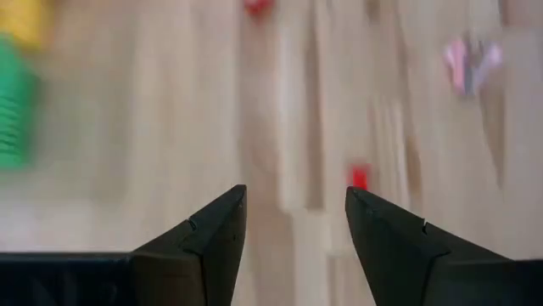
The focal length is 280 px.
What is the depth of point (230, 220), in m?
0.078
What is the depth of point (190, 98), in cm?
27.6
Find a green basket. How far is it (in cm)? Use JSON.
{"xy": [18, 77], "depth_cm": 23.1}
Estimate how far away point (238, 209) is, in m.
0.087
